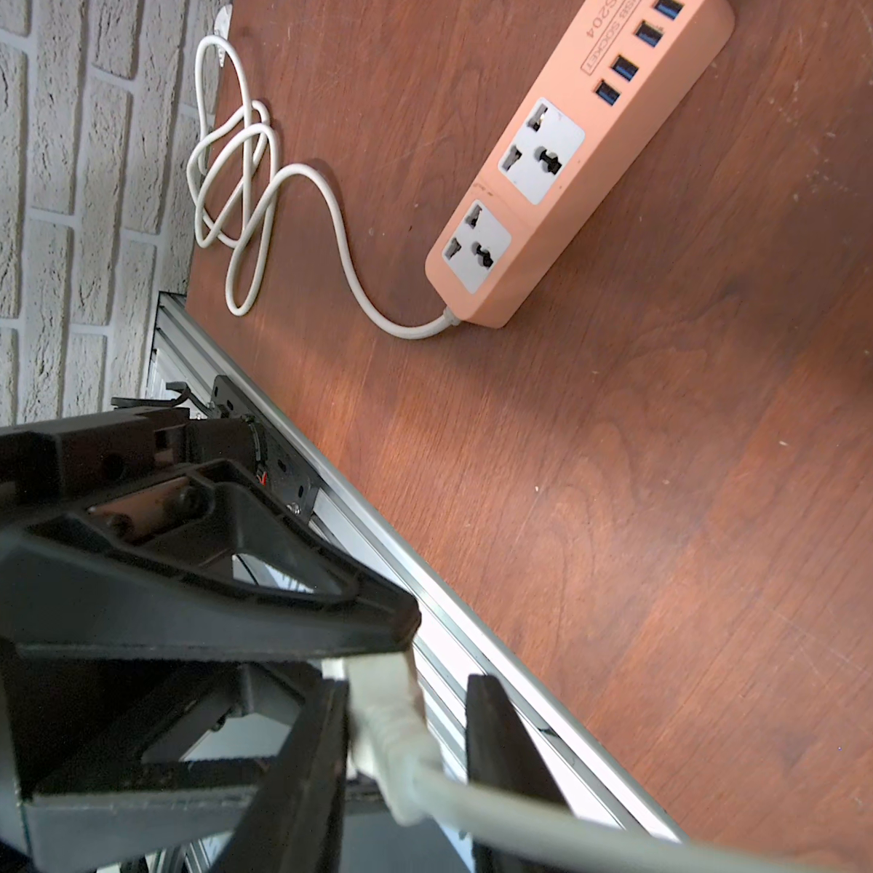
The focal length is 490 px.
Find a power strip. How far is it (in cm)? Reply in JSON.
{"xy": [635, 49], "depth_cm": 19.3}
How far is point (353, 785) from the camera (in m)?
0.10
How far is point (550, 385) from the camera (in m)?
0.26
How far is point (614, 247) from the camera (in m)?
0.23
